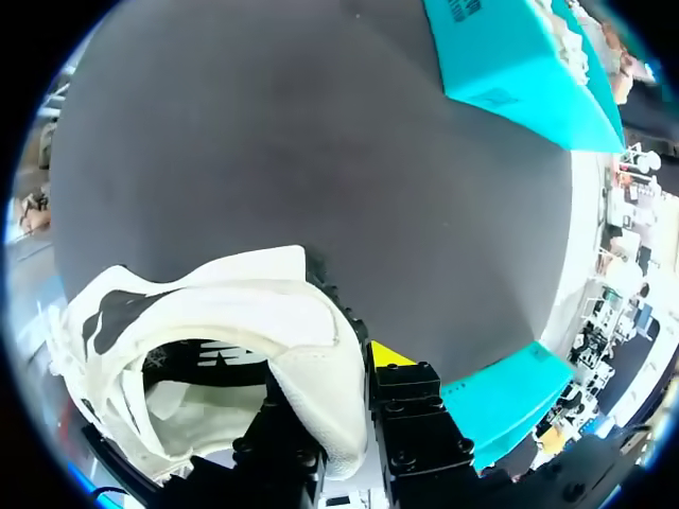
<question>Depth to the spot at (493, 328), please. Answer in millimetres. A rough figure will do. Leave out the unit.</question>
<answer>296</answer>
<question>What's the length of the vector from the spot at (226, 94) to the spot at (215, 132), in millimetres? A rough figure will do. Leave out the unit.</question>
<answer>38</answer>
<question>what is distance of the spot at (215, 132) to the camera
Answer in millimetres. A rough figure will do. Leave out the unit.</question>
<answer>146</answer>
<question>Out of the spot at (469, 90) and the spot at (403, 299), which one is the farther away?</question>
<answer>spot at (403, 299)</answer>
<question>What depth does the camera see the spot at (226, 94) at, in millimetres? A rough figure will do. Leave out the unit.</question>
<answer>136</answer>
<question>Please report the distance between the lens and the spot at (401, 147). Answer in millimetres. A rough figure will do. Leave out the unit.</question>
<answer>186</answer>
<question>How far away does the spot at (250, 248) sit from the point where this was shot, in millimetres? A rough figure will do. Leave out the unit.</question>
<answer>188</answer>
